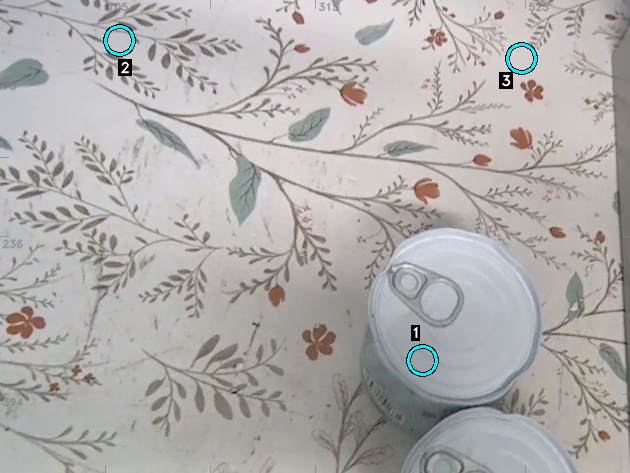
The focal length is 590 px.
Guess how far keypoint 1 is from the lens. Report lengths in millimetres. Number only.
232

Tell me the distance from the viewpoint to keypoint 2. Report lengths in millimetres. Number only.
390

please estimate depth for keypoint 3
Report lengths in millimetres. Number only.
393

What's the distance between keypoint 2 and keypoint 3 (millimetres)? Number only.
242

